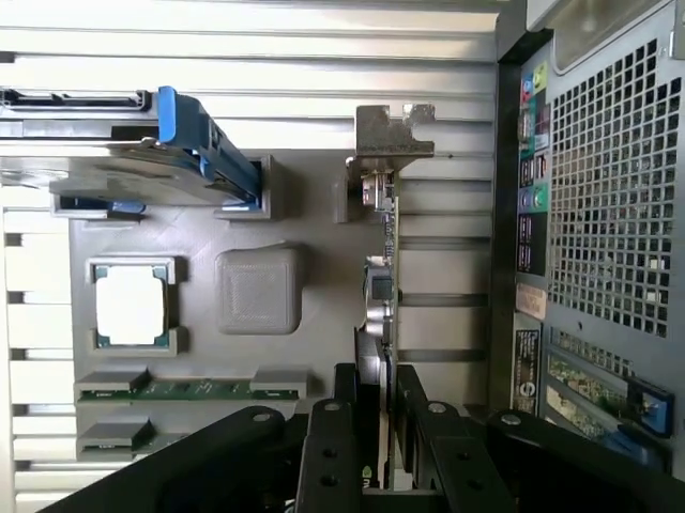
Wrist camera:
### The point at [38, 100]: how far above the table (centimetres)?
15.9

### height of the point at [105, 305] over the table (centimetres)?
2.4

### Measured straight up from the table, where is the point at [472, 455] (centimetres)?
20.8

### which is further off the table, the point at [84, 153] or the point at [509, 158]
point at [84, 153]

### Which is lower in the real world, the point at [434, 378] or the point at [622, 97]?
point at [434, 378]

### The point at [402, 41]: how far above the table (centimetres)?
0.0

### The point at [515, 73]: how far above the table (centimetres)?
2.0

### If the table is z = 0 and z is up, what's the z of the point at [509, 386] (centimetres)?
1.5

